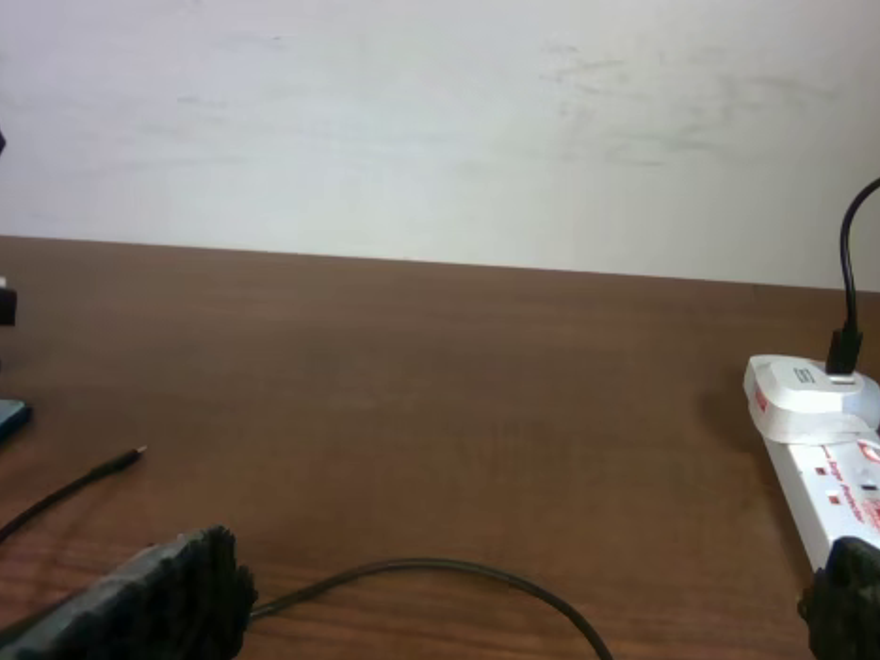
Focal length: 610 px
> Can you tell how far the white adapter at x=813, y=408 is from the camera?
~34.5 centimeters
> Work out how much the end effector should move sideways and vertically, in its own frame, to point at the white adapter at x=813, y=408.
15.7 centimeters to the right / 10.9 centimeters down
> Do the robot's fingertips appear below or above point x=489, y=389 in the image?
below
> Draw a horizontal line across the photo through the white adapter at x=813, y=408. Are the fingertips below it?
yes
